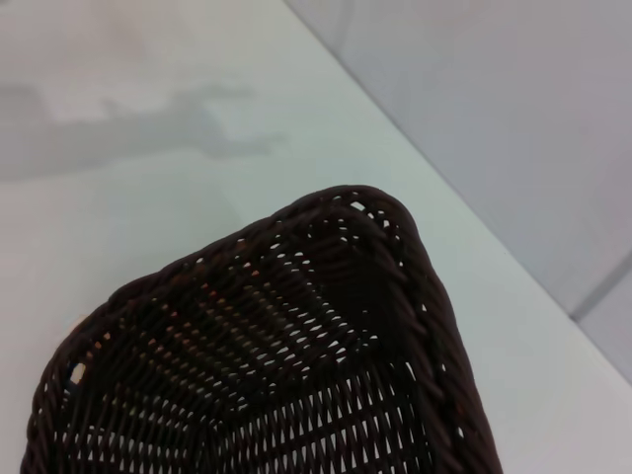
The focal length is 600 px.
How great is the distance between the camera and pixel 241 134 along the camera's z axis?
0.582 metres

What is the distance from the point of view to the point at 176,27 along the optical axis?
2.241 feet

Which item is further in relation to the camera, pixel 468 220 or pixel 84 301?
pixel 468 220

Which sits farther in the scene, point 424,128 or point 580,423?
point 424,128

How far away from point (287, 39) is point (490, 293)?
39.7 centimetres

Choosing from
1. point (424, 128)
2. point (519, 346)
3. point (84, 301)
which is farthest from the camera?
point (424, 128)

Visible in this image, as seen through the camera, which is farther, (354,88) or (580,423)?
(354,88)

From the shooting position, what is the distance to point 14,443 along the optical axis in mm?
351

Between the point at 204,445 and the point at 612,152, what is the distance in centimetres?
38.2

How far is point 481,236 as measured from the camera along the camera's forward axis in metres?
0.620

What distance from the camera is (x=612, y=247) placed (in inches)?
20.28

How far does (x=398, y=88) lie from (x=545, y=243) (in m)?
0.237

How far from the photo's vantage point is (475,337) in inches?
20.55

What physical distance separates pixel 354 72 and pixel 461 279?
30.5 cm

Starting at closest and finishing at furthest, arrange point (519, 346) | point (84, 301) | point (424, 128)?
point (84, 301) → point (519, 346) → point (424, 128)

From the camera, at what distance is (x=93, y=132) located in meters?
0.528

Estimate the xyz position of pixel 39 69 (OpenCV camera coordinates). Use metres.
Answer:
(-0.265, -0.159, 0.567)

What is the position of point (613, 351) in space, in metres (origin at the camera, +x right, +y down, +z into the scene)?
(0.264, 0.102, 0.547)

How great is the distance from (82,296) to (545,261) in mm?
416

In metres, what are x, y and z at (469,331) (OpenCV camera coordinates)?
(0.128, 0.081, 0.524)

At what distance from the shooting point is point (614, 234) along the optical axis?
51.0cm

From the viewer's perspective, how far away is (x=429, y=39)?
618 millimetres

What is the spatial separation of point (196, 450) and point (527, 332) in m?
0.323
